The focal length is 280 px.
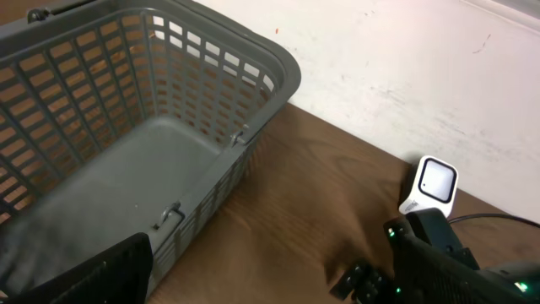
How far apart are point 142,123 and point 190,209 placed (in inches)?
15.36

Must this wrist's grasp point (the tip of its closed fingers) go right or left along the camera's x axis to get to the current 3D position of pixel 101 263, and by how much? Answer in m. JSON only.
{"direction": "left", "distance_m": 0.043}

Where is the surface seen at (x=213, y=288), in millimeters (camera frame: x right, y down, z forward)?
(-92, 218, 437)

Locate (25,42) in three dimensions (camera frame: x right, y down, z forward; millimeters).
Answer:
(-277, -123, 306)

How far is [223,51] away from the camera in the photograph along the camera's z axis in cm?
40.9

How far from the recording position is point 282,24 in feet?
1.95

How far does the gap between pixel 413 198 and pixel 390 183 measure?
84mm

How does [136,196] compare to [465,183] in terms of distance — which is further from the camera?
[465,183]

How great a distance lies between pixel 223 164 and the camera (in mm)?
260

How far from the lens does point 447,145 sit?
61.0 cm

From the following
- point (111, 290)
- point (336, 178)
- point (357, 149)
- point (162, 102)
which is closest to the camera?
point (111, 290)

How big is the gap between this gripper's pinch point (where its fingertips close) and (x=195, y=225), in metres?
0.29

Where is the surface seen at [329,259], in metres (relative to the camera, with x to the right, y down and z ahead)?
(0.106, 0.197, 0.503)

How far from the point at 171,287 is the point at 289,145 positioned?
37.1 centimetres

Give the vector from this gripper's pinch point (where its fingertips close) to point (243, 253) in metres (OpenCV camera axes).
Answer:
(-0.048, 0.143, 0.383)

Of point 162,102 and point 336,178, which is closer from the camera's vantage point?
point 162,102

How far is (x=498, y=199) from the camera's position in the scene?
64.3cm

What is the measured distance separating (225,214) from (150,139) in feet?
0.70

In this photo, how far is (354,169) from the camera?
2.098 ft

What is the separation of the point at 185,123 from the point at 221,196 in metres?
0.22

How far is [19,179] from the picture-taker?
380mm

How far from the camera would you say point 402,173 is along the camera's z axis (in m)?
0.66

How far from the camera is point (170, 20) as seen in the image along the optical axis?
1.380 ft

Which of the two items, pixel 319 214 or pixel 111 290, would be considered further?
pixel 319 214

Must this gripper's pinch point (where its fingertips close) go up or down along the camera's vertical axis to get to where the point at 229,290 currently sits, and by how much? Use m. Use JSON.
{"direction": "down", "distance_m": 0.188}

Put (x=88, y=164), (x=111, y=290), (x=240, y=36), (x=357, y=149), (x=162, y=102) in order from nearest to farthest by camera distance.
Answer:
(x=111, y=290) → (x=240, y=36) → (x=88, y=164) → (x=162, y=102) → (x=357, y=149)

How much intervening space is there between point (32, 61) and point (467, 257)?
551 mm
